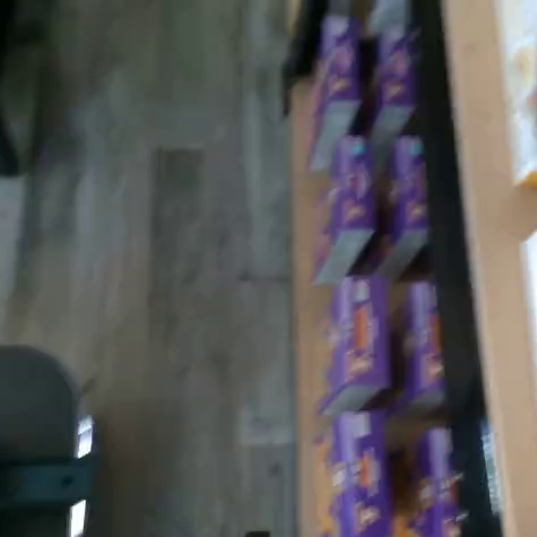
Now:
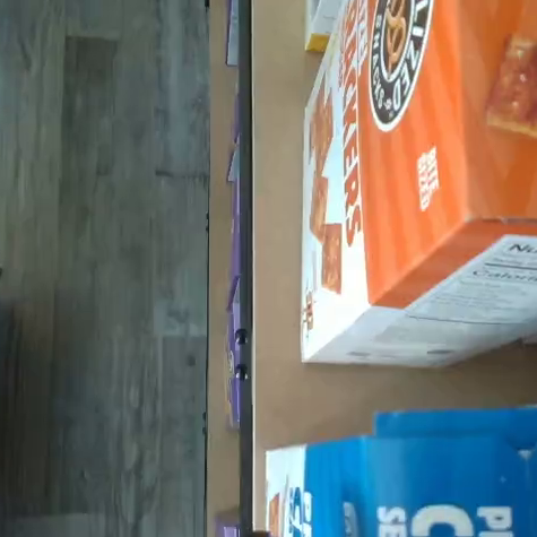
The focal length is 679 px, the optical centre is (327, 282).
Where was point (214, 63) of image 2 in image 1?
[295, 174]
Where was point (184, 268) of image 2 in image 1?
[269, 374]
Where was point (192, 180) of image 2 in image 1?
[273, 283]
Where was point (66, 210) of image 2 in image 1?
[154, 318]
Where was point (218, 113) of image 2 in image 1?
[301, 221]
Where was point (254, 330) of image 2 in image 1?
[505, 474]
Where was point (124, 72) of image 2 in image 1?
[208, 184]
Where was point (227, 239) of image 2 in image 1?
[315, 344]
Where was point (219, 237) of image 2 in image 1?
[307, 343]
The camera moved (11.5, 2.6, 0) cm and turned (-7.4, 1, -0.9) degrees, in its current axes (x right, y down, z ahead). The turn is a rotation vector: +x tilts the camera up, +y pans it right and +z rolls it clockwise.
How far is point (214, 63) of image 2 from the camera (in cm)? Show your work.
Match in image 1: (295, 174)
Lens distortion: small
With the camera's turn undone = (295, 174) rotated by (7.4, -1, 0.9) degrees = (284, 81)
Parallax in x = 284 - 214 = 70 px
Pixels from centre = 284 - 327 = -43 px
Depth = (focal length × move right - pixels from centre × move ahead) / parallax = (679 × 11.5 - (-43) × 0) / 70 = (7808.5 - 0) / 70 = 7808.5 / 70 = 111.5 cm
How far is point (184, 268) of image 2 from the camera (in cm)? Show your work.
Match in image 1: (269, 374)
Lens distortion: small
With the camera's turn undone = (269, 374) rotated by (7.4, -1, 0.9) degrees = (257, 285)
Parallax in x = 257 - 184 = 73 px
Pixels from centre = 257 - 327 = -70 px
Depth = (focal length × move right - pixels from centre × move ahead) / parallax = (679 × 11.5 - (-70) × 0) / 73 = (7808.5 - 0) / 73 = 7808.5 / 73 = 107.0 cm
